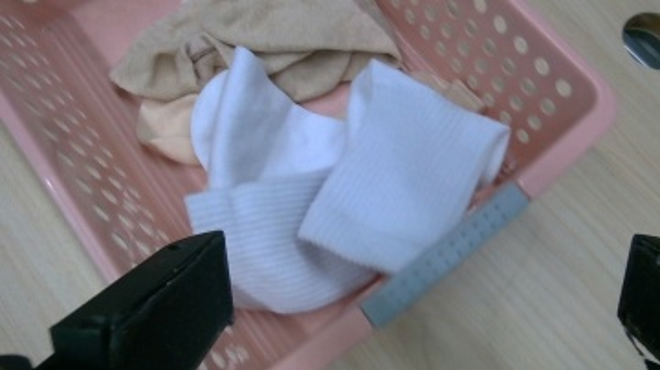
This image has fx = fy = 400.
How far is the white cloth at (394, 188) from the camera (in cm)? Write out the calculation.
Actual size ≈ 9.4 cm
Edges: (360, 262), (439, 96)
Apparent size = √((439 − 360)² + (262 − 96)²) = 184 px
Distance = focal length × actual size ÷ apparent size = 400 × 9.4 ÷ 184 = 20.4 cm
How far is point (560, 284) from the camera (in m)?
0.235
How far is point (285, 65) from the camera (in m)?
0.239
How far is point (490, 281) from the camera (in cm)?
23.3
